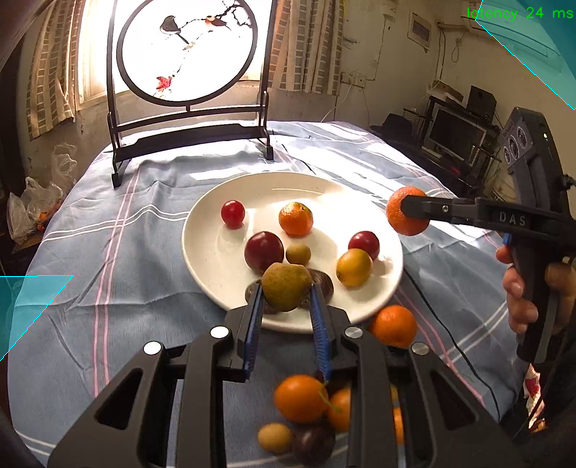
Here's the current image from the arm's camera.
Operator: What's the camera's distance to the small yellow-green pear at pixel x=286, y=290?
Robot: about 112mm
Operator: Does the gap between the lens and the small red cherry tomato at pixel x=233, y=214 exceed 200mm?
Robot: yes
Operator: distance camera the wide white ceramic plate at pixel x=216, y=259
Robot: about 232mm
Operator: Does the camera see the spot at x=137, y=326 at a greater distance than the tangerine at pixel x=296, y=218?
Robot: no
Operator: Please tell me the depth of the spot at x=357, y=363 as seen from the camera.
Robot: about 65mm
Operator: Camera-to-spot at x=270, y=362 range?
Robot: about 164mm
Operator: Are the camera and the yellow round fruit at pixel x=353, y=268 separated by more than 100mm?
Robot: yes
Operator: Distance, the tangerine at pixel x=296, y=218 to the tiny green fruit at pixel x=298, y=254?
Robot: about 53mm
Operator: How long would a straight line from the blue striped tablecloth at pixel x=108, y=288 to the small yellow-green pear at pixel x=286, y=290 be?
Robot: about 215mm
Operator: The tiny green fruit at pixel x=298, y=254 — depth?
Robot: about 226mm
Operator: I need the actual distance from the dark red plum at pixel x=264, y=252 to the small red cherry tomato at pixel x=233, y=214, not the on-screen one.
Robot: about 78mm
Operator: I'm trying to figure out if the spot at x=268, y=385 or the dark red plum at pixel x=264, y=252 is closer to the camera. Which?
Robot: the spot at x=268, y=385
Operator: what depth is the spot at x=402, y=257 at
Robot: about 227mm
